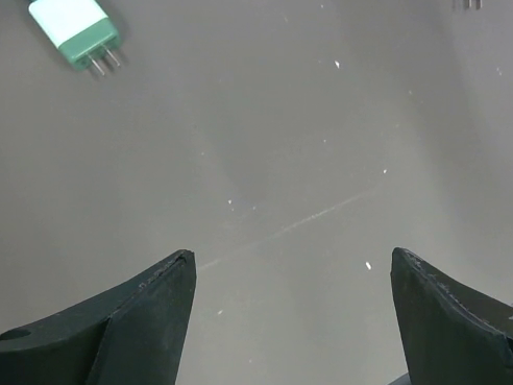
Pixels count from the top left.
Prompt: Left or right: where is the plug at <73, 21> relative to the jaws?
Response: left

Prompt: Please estimate how far the plug at <73, 21> lies ahead of the gripper tips along its pointing axis.
Response: 7.5 inches

